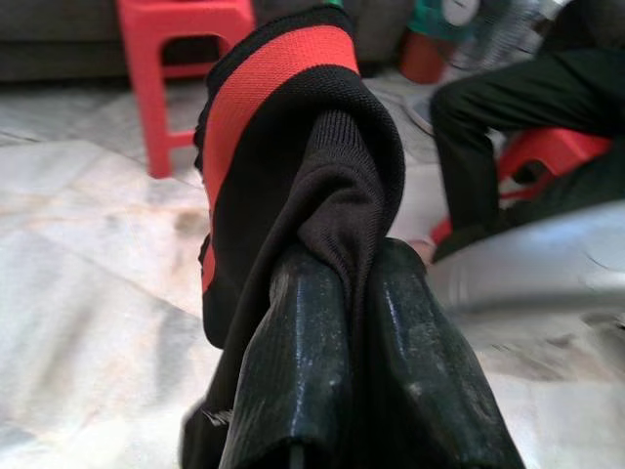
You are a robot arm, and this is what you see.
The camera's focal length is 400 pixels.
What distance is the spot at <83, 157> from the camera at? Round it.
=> 106 centimeters.
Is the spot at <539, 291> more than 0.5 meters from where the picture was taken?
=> No.
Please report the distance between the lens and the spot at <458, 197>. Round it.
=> 83 centimeters.
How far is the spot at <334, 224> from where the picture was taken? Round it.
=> 8 centimeters.
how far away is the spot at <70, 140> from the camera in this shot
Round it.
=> 109 centimeters.
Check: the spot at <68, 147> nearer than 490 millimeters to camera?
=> No.
